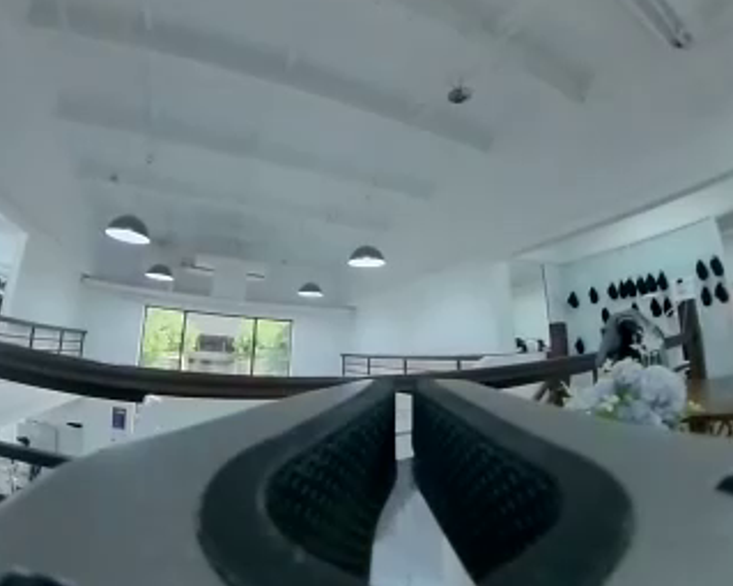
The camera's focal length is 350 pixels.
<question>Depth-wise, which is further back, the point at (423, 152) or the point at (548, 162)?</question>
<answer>The point at (423, 152), it's more distant.</answer>
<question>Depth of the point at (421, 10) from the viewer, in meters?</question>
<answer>Maybe 2.08 m.</answer>
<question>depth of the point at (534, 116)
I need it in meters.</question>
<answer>I'd estimate 3.12 m.</answer>
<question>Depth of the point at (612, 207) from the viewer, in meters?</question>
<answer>Looks like 3.43 m.</answer>
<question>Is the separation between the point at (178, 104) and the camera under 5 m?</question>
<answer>Yep</answer>
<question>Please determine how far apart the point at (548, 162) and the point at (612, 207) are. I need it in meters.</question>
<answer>Around 1.01 m, point to point.</answer>
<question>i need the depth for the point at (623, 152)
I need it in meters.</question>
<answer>The camera is 2.91 m from the point at (623, 152).</answer>
